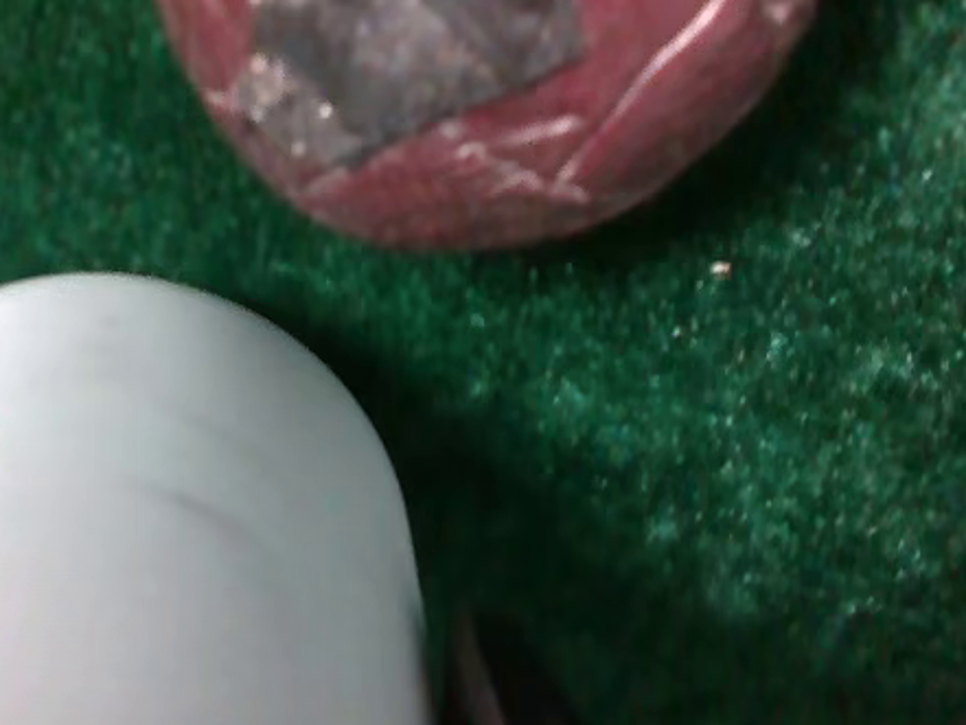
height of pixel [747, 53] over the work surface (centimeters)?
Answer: Measured up from the work surface, pixel [747, 53] is at 4.6 cm.
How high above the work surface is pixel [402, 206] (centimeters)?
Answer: Pixel [402, 206] is 4.5 cm above the work surface.
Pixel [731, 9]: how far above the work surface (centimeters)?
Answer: Measured up from the work surface, pixel [731, 9] is at 4.8 cm.
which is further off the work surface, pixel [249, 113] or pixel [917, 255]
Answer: Of pixel [249, 113] and pixel [917, 255], pixel [249, 113] is higher.
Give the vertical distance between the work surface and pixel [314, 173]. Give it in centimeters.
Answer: Measured up from the work surface, pixel [314, 173] is at 4.7 cm.
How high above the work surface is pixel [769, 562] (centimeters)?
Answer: Measured up from the work surface, pixel [769, 562] is at 0.0 cm.
